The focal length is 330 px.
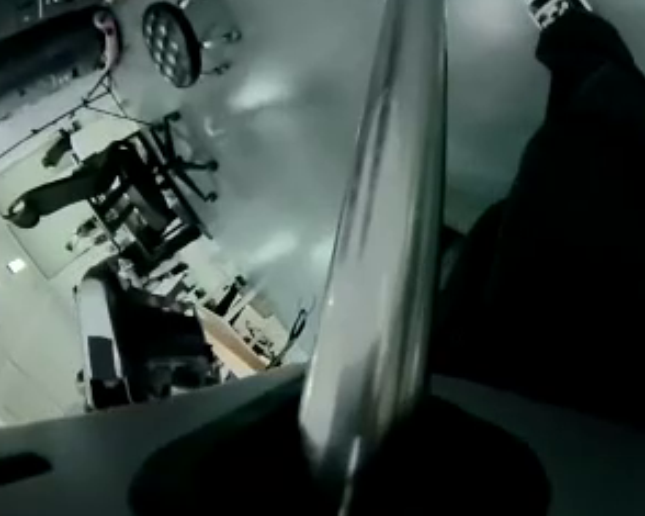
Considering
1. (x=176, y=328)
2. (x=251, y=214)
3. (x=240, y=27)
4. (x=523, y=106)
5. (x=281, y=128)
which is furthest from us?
(x=251, y=214)

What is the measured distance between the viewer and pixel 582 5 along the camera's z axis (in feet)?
1.304

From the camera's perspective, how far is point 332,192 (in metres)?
1.372

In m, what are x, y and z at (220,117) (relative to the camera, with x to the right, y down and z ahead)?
(-0.521, -0.683, 1.527)

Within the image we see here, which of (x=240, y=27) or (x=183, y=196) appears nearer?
(x=240, y=27)

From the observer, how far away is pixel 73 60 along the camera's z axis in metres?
1.588

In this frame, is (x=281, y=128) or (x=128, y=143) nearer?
(x=281, y=128)

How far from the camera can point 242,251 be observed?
2.667 meters

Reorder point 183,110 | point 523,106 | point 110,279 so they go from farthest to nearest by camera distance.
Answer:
point 183,110 → point 523,106 → point 110,279

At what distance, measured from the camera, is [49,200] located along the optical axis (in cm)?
158.6

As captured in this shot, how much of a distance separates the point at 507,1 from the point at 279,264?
2040 mm

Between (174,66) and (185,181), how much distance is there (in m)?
1.135

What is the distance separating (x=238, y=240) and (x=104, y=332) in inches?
93.80

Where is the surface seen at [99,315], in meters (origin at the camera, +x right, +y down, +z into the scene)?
(-0.165, 0.047, 0.229)

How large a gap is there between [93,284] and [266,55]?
1.107 meters

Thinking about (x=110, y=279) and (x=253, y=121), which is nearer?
(x=110, y=279)

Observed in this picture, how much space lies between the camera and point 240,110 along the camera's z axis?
1384mm

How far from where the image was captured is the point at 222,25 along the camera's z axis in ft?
3.498

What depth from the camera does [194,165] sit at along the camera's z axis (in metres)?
1.921

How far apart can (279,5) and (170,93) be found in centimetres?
113.6

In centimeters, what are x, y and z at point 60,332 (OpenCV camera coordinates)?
(-535.3, 170.2, 601.7)

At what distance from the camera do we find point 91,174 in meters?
1.622

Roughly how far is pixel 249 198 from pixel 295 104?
88.7 centimetres
